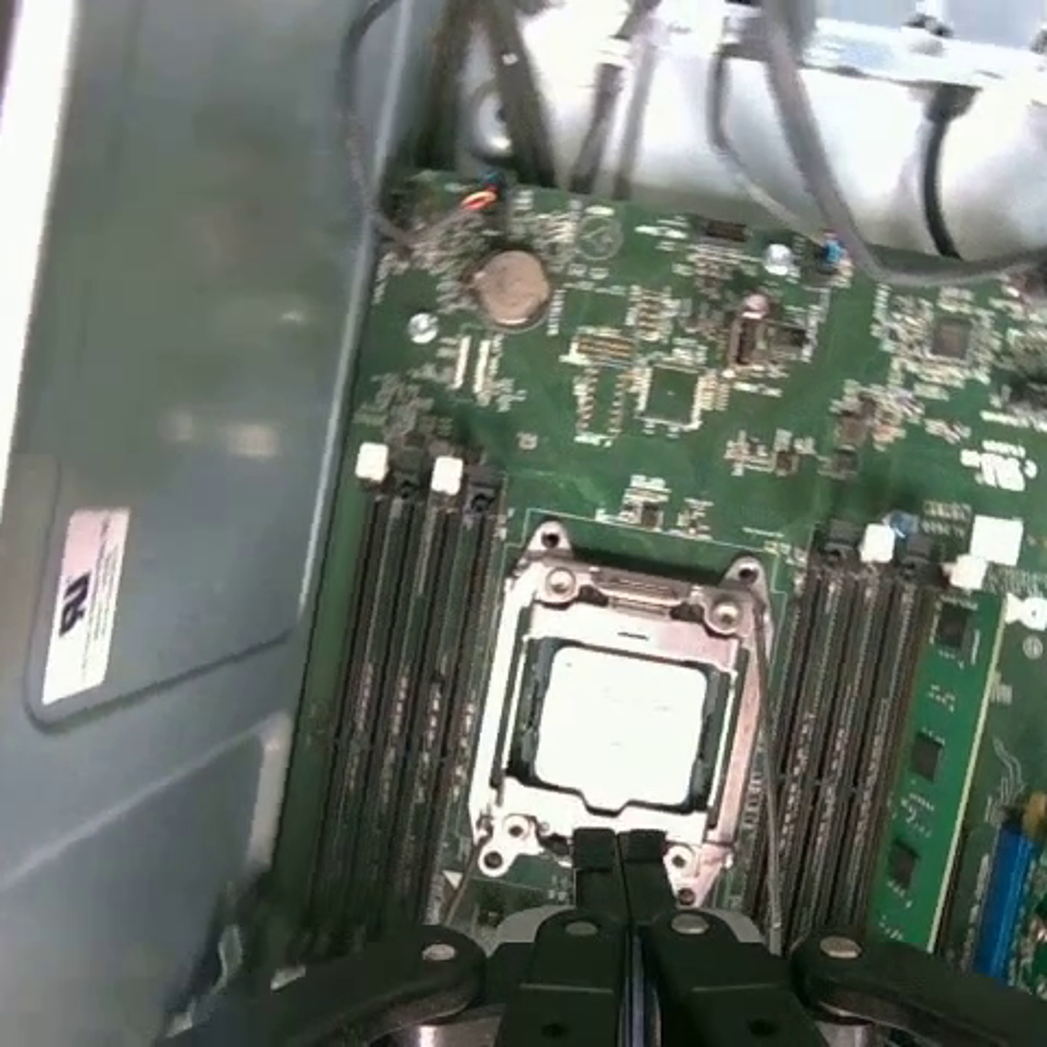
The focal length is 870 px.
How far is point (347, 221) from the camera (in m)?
0.22
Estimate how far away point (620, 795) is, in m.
0.24
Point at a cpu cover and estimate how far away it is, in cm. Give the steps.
Position in the image: (749, 699)
Opposite edges: (487, 693), (758, 740)
Span in the image = √((758 - 487)² + (740 - 693)²) = 275 px
Physical span ≈ 7.7 cm
Distance = focal length · physical span / span in the image = 870 · 7.7 / 275 = 24.4 cm
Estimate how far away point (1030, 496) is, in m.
0.24
